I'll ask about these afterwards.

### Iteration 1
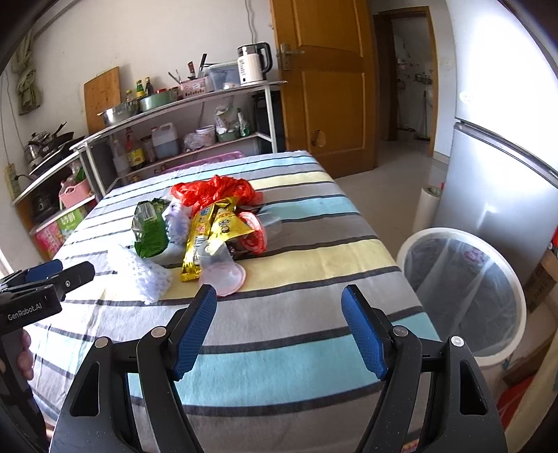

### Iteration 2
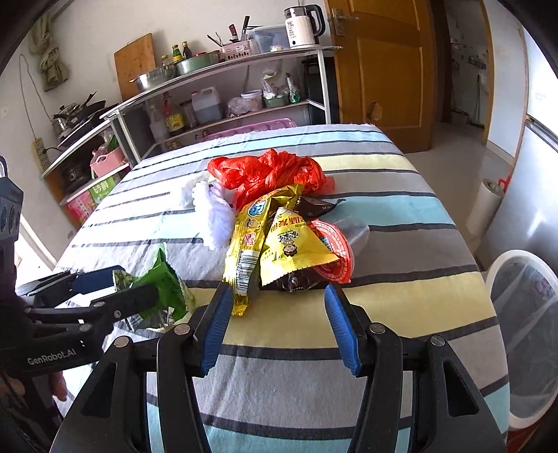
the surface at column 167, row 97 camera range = 94.5 cm
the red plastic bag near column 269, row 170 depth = 20.0 cm

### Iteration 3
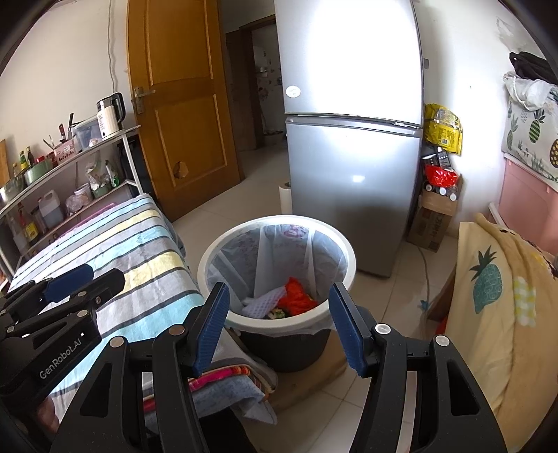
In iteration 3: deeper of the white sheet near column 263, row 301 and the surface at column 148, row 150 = the surface at column 148, row 150
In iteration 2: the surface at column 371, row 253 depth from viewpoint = 16.0 cm
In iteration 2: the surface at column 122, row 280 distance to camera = 14.3 cm
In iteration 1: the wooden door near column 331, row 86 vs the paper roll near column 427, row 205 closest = the paper roll
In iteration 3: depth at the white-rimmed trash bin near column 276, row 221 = 42.1 cm
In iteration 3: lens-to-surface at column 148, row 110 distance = 99.6 cm
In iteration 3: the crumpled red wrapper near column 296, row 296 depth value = 37.6 cm
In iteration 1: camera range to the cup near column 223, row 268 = 20.7 cm
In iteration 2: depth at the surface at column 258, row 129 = 103.4 cm
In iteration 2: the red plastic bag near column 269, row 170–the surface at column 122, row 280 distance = 16.8 cm
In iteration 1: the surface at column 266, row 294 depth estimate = 18.7 cm
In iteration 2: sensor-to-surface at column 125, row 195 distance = 34.4 cm
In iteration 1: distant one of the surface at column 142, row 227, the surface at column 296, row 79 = the surface at column 296, row 79
